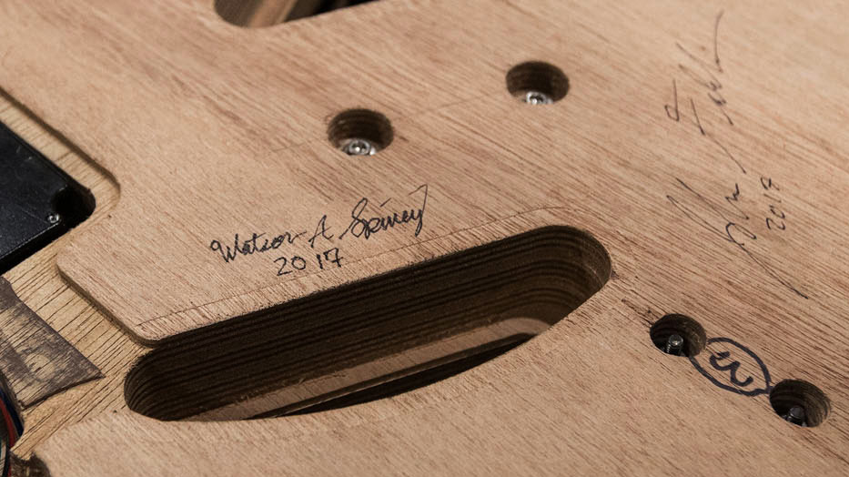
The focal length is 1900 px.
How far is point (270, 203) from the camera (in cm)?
47.4
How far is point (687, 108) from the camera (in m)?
0.498
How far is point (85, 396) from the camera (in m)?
0.441
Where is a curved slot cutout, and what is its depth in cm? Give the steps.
Location: (371, 332)
Edges: (127, 401), (608, 263)
Size in the image = √((608 - 127)² + (401 - 263)²) = 500 px
True size ≈ 12.6 cm
Distance = focal length · true size / size in the image = 1900 · 12.6 / 500 = 47.9 cm
